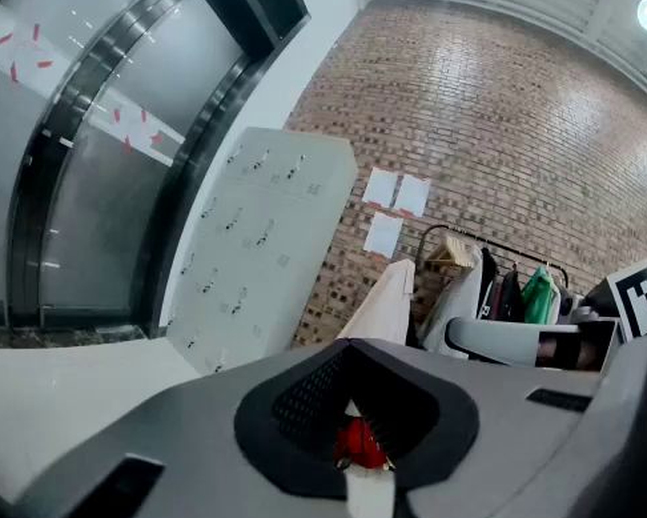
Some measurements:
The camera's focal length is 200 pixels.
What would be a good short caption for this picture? Gripper's view of a room with clothes rail and lockers
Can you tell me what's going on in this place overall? This is a wide-angle indoor view with a patterned brick wall, a rail of hanging clothes and a pale cabinet with small items hanging from its doors. Dark-framed glass with red marks on it stands on the left. The grey and black gripper hardware fills the bottom, with something red visible in its dark opening.
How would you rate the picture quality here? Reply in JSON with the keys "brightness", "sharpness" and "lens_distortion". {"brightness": "well lit", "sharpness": "somewhat soft", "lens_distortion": "strong, wide-angle curving"}
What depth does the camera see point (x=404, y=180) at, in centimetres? 138 centimeters or so.
